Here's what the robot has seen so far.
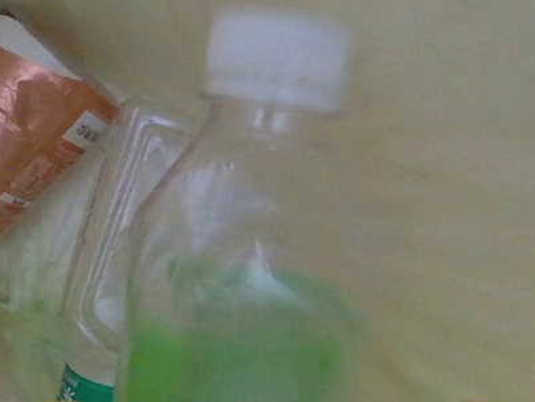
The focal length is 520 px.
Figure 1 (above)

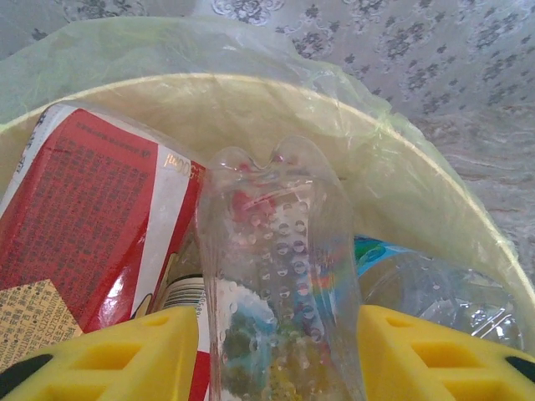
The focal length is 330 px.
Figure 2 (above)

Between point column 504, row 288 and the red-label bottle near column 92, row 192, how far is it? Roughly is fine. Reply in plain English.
Estimated: 6 inches.
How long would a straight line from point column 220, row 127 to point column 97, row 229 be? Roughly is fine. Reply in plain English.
Estimated: 3 inches.
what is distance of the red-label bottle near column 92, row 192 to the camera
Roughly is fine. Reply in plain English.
The red-label bottle near column 92, row 192 sits about 5 inches away.
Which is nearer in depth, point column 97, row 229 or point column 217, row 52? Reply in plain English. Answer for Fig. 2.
Closer: point column 97, row 229
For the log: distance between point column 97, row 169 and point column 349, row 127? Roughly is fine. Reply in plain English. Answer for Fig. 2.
4 inches
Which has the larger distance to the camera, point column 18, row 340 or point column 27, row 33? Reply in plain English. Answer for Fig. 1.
Farther: point column 18, row 340
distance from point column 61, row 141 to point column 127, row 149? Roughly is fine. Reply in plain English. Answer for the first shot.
My estimate is 1 inch.
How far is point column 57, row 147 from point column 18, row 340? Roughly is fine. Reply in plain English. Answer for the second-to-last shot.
approx 4 inches
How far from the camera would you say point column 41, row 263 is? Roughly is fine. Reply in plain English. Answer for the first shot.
About 10 inches.
